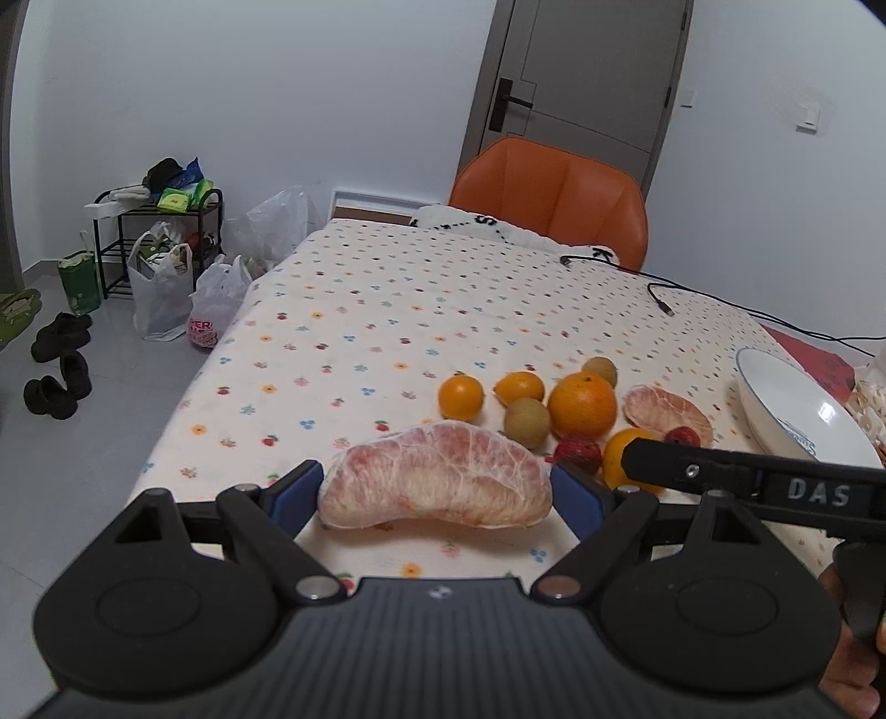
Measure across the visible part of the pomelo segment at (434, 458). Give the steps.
Real size ≈ 3.5 cm
Endpoints: (434, 424), (435, 520)
Apparent size = √((435 − 434)² + (520 − 424)²) = 96 px
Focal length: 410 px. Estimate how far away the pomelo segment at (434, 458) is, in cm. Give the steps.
Depth = focal length × real size / apparent size = 410 × 3.5 / 96 = 14.9 cm
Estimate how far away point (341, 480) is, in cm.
13.5
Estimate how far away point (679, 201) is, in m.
1.381
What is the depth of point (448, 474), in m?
0.140
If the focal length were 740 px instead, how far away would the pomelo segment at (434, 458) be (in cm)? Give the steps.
Depth = focal length × real size / apparent size = 740 × 3.5 / 96 = 27.0 cm
